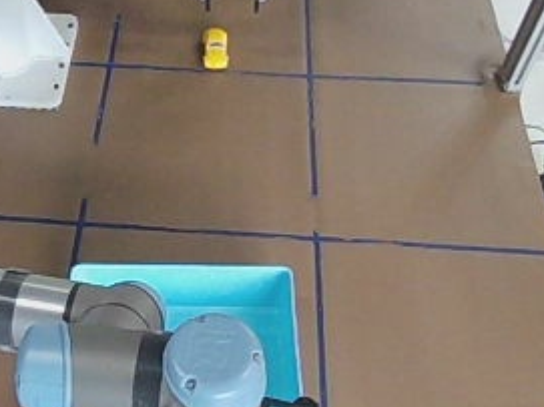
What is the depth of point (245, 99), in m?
1.430
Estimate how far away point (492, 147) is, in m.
1.355
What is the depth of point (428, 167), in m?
1.329
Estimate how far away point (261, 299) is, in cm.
115.1
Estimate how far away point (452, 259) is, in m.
1.218
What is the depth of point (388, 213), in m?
1.270
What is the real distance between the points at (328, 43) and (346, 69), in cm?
8.1
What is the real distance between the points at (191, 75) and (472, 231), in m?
0.604
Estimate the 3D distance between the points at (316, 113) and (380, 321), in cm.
45.6
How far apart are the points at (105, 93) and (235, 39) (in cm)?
30.1
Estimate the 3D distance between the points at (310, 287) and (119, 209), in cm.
34.8
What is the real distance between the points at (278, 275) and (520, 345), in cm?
38.6
